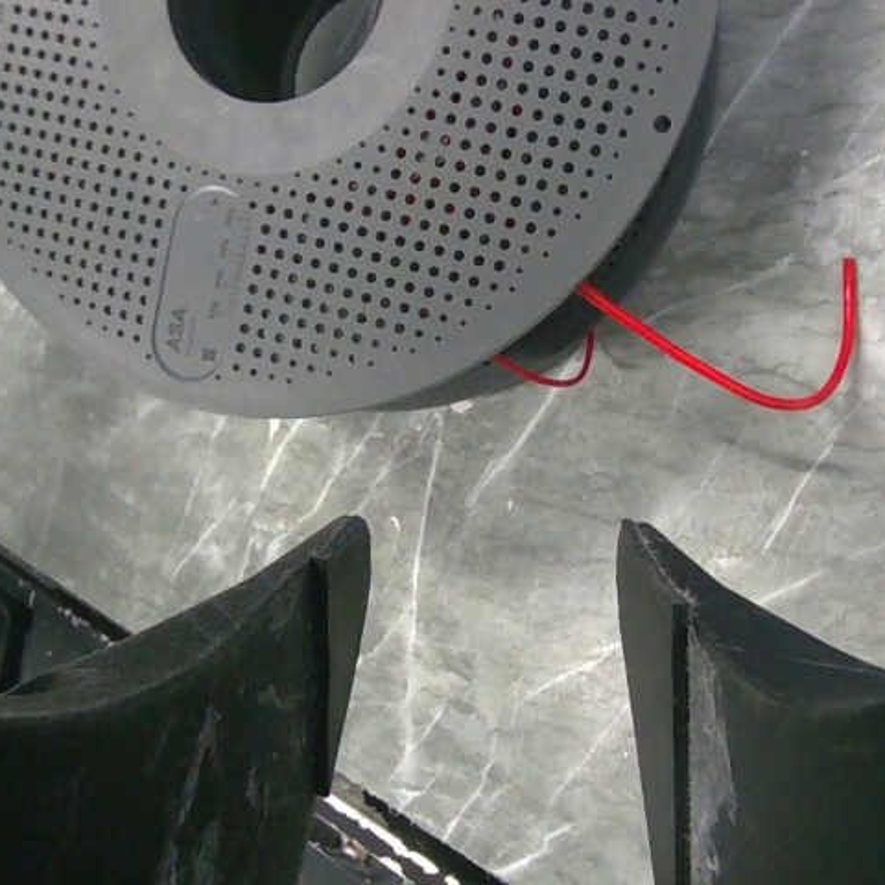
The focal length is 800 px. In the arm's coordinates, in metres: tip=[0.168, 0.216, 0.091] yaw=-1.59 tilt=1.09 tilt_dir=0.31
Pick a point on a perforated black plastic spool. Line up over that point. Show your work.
Perforated black plastic spool: pixel (288, 257)
Where the gripper would land: (666, 540)
Offset right in the picture ≈ -0.052 m
Offset up in the picture ≈ 0.063 m
Picture right, in the arm's axes = (cos(yaw), sin(yaw)) = (cos(-1.59), sin(-1.59)) = (-0.019, -1.000)
Picture up, in the arm's axes = (-sin(yaw), cos(yaw)) = (1.000, -0.019)
Move = offset right · picture right + offset up · picture up = -0.052 · (-0.019, -1.000) + 0.063 · (1.000, -0.019) = (0.064, 0.051) m
New position = tip + move = (0.168, 0.216) + (0.064, 0.051) = (0.232, 0.267) m
Length of the move = √(0.064² + 0.051²) = 0.082 m
Already lined up (within 0.02 m)? 0.082 ≥ 0.02, so no
